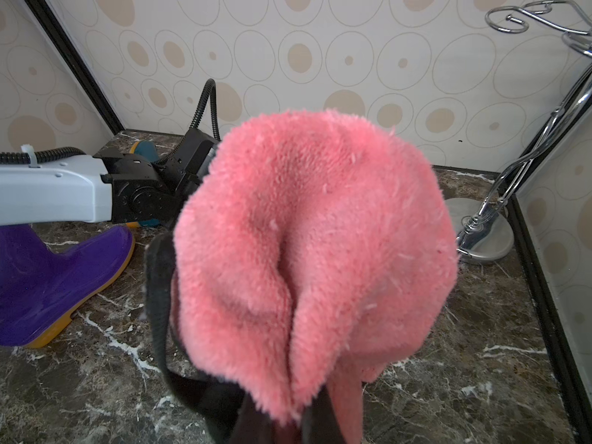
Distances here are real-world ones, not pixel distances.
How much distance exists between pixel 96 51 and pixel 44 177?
2.246 feet

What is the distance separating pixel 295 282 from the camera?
74 millimetres

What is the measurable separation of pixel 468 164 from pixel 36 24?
45.66 inches

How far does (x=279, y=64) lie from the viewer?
58.8cm

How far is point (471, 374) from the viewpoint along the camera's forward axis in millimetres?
378

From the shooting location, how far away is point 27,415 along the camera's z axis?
362 mm

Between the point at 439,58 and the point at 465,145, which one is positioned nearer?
the point at 439,58

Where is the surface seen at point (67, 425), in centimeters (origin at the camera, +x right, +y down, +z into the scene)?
(-33.8, 28.0, 35.4)

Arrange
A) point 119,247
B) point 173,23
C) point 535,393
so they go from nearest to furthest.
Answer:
point 535,393
point 119,247
point 173,23

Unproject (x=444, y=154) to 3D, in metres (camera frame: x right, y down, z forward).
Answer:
(0.379, -0.162, 0.649)

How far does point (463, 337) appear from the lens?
1.335ft

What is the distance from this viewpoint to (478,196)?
0.577 meters

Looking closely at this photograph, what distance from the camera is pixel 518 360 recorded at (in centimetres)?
38.6

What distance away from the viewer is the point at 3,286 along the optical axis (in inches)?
13.48

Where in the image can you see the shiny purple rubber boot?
(18, 280)

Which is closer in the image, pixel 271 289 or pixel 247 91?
pixel 271 289

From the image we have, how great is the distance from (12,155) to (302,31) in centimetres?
52.4

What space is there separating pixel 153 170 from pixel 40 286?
0.302 metres
